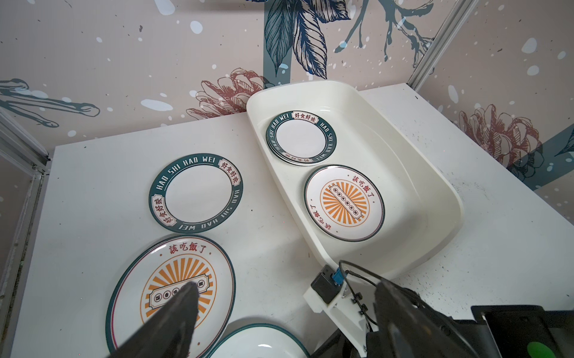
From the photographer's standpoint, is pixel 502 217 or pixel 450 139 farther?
pixel 450 139

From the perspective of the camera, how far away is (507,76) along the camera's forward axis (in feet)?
1.943

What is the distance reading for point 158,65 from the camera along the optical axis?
1.450 feet

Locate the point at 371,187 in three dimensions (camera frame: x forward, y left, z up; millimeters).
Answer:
(471, -200, -28)

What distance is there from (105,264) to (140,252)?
0.051 metres

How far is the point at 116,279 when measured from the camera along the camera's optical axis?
1.069ft

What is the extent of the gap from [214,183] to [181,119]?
231mm

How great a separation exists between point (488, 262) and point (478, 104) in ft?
1.682

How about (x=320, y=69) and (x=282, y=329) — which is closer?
(x=282, y=329)

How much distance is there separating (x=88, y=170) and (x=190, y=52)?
0.323m

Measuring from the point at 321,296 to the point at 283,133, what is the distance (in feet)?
1.227

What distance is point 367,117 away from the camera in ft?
1.804

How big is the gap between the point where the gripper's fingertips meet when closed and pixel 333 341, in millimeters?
256

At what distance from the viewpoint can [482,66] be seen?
2.094ft

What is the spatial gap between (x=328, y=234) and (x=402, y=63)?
2.313 feet

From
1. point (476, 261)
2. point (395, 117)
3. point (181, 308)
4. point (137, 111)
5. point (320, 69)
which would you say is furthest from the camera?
point (395, 117)

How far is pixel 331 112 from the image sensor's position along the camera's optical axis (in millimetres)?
619

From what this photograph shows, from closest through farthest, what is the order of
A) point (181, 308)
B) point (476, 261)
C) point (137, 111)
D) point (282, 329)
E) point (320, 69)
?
point (181, 308)
point (282, 329)
point (476, 261)
point (137, 111)
point (320, 69)

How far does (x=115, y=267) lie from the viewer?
335 millimetres

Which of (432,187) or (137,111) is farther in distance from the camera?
(137,111)

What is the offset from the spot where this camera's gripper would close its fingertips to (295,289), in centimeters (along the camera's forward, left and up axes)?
(25.6, -1.7, -13.6)

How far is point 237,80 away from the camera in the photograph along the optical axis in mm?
542

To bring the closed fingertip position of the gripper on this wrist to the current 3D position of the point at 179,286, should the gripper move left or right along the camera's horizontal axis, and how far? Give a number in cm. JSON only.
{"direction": "left", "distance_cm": 17.2}

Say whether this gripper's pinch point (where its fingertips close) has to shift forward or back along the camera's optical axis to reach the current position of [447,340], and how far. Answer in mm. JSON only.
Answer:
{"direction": "back", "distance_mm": 33}

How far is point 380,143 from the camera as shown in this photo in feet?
1.736

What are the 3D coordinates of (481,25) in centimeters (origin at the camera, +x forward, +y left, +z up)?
(61.9, -60.4, 42.9)

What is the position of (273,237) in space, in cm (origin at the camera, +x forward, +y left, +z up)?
(39.8, 2.4, -11.5)
